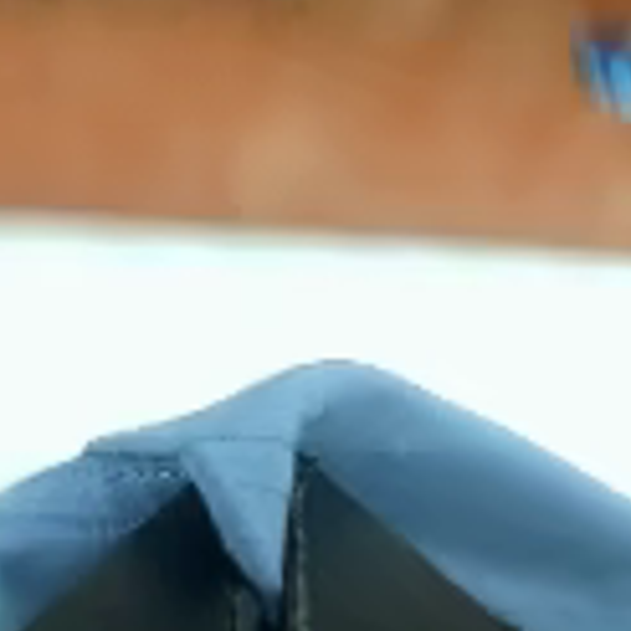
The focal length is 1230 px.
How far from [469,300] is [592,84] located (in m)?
0.246

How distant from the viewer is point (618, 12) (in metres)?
0.964

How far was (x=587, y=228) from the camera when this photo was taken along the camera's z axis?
82.6 centimetres

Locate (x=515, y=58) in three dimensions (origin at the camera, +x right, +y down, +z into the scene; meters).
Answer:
(0.147, -0.189, 0.912)

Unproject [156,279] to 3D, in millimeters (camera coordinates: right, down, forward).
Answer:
(-90, -20, 698)

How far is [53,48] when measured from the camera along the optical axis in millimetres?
783

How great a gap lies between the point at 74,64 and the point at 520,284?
31.6 cm

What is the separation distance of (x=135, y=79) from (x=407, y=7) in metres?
0.233

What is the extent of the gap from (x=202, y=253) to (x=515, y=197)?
22.7cm

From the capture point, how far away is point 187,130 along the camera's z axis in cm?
77.3

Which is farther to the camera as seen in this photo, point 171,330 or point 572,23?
point 572,23

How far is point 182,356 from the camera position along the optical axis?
0.669 meters

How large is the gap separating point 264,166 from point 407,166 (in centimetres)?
10.0

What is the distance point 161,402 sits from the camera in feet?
2.114

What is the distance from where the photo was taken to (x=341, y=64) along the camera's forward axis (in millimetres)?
853

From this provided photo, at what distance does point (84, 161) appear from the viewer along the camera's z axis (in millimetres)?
733

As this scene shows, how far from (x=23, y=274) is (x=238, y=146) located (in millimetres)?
175

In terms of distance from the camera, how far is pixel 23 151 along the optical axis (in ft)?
2.374

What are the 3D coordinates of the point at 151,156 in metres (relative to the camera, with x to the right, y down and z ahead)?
(-0.100, -0.097, 0.752)
